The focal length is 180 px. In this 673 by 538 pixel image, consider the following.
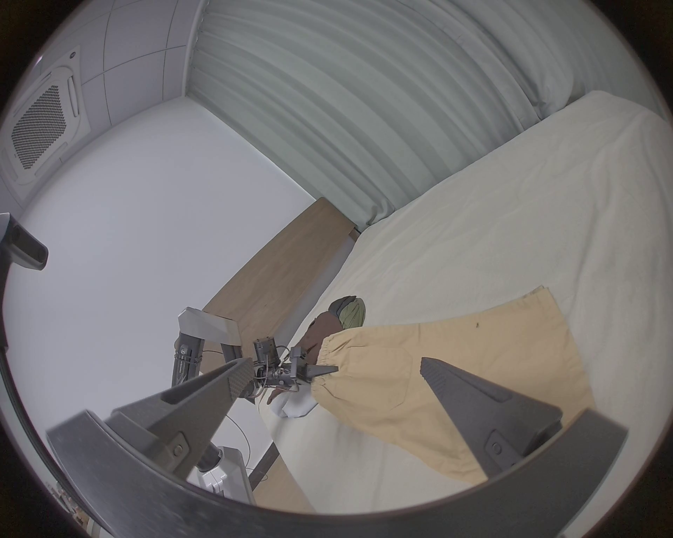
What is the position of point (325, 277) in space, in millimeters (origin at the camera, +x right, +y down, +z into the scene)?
(-74, 54, 1277)

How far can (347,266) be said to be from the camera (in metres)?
1.157

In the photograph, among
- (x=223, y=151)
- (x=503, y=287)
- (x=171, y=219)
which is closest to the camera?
(x=503, y=287)

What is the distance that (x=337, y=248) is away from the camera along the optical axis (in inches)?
55.30

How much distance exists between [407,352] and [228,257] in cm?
111.1

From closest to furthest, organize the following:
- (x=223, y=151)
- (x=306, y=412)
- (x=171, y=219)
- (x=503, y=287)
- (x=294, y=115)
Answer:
(x=503, y=287) → (x=306, y=412) → (x=171, y=219) → (x=294, y=115) → (x=223, y=151)

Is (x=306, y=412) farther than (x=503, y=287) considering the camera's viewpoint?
Yes

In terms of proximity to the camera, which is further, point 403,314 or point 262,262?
point 262,262

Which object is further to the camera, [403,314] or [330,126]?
[330,126]

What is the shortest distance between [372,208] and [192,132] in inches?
68.66

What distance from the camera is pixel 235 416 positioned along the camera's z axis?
0.735 metres

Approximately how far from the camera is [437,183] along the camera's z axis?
101.2 cm

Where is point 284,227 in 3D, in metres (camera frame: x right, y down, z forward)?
(-0.383, -0.315, 1.306)

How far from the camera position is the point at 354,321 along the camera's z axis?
1.969ft

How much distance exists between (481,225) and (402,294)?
12.46 inches

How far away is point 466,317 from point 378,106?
1.173 m

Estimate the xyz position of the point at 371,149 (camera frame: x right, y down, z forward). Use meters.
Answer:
(0.234, -0.787, 1.045)

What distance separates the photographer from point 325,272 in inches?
50.72

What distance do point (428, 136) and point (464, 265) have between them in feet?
2.894

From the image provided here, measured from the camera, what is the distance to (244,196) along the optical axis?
1.219 m

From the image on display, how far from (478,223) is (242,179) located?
1.526 m

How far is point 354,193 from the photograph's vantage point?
4.365 feet

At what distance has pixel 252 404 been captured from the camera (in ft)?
2.597
